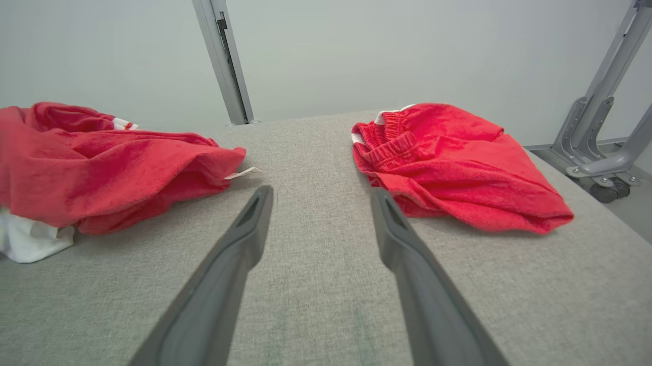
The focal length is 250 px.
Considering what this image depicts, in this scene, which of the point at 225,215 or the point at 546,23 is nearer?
the point at 225,215

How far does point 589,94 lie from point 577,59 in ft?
0.405

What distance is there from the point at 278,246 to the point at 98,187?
136 mm

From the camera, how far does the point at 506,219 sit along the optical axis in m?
0.186

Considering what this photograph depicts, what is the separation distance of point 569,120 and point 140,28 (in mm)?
1154

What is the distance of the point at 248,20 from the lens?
1.808 ft

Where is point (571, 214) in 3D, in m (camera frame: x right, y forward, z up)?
(0.186, 0.182, -0.026)

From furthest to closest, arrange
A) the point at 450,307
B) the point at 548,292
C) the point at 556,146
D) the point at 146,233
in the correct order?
the point at 556,146 → the point at 146,233 → the point at 548,292 → the point at 450,307

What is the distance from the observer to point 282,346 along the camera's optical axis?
14.2 centimetres

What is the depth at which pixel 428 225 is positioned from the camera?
0.665 feet

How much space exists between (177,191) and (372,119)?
0.282m

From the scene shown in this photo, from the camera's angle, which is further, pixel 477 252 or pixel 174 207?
pixel 174 207

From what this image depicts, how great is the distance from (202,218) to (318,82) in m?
0.518

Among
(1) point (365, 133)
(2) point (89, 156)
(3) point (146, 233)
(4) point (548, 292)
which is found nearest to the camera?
(4) point (548, 292)

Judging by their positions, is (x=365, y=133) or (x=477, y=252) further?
(x=365, y=133)

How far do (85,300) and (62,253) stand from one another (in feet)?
0.216

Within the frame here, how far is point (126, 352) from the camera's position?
142 mm

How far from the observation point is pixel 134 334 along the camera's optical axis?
0.490 ft

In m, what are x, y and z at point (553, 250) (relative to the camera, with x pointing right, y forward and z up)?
(0.172, 0.181, -0.052)

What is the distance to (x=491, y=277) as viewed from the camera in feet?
0.552

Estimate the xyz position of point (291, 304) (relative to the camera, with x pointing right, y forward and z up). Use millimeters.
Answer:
(-22, 160, -80)

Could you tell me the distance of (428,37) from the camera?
0.591 metres

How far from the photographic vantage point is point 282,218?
8.47 inches
